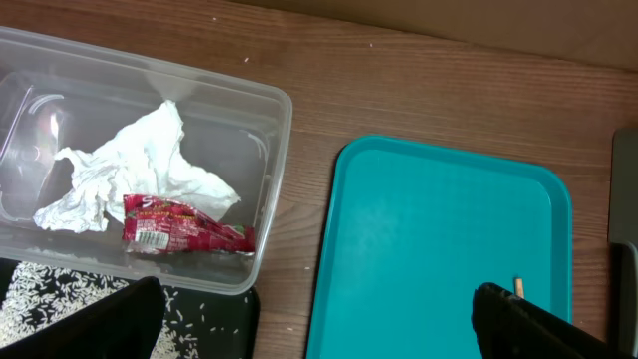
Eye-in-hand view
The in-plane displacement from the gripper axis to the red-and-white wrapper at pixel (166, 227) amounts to 15 centimeters to the left and 11 centimeters down.
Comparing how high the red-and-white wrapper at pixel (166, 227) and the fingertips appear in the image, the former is higher.
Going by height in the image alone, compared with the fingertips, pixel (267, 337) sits lower.
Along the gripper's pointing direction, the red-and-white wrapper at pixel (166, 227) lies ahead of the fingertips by 20 centimeters.
